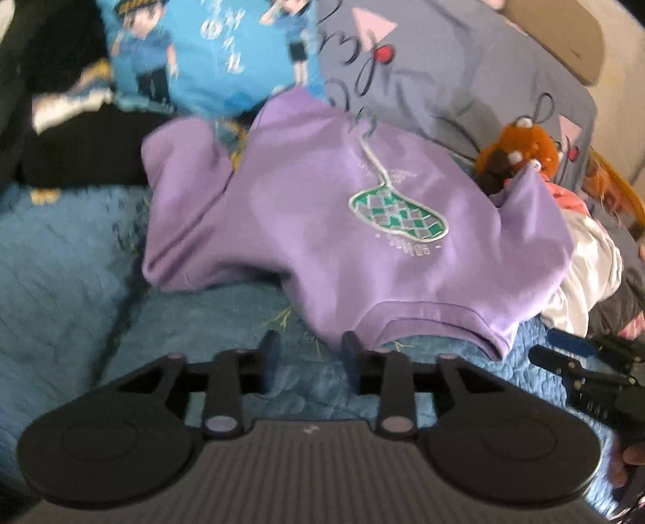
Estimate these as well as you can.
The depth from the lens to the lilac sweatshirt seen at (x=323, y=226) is 29.7 cm.
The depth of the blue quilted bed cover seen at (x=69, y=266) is 21.0 cm.
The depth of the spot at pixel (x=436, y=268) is 30.5 cm.
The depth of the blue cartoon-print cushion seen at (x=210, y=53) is 36.2 cm.
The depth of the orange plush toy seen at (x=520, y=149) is 46.0 cm.
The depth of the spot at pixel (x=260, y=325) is 22.9 cm.
